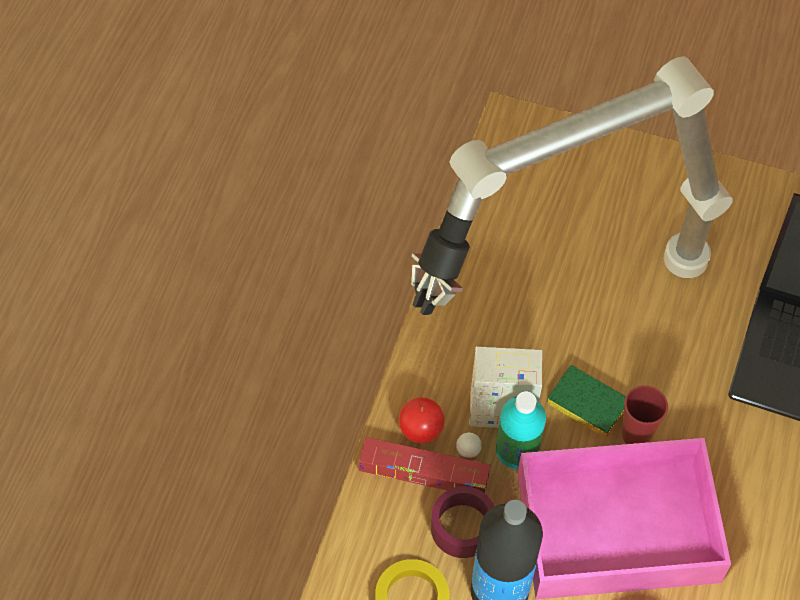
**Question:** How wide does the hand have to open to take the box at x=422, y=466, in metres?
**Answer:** about 0.05 m

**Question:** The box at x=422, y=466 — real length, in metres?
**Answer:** about 0.20 m

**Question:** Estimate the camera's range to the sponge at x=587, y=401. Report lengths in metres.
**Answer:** about 2.58 m

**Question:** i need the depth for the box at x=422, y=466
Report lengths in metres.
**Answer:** about 2.50 m

